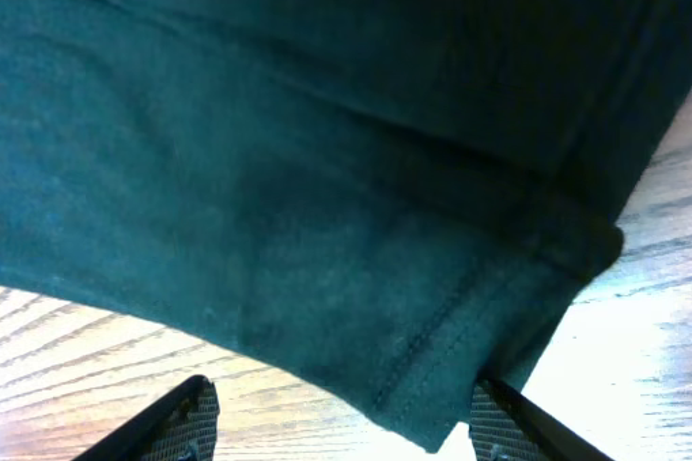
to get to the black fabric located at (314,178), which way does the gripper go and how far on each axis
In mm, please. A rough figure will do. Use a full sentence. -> Seen from the gripper's frame, the fingertips reach the black fabric located at (314,178) by moving 5 millimeters to the left, 46 millimeters up and 11 millimeters forward.
